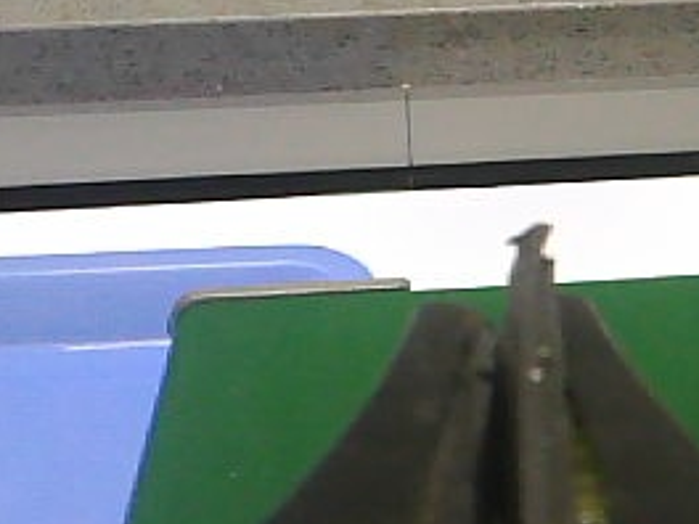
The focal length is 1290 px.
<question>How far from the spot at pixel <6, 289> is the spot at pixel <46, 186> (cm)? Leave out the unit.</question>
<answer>11.1</answer>
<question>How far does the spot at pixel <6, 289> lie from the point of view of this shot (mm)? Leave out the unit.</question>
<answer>536</answer>
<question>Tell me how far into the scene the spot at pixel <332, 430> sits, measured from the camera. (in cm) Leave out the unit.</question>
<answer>39.4</answer>
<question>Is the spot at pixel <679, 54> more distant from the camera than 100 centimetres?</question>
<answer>No.</answer>
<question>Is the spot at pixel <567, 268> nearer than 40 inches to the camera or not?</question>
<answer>Yes.</answer>
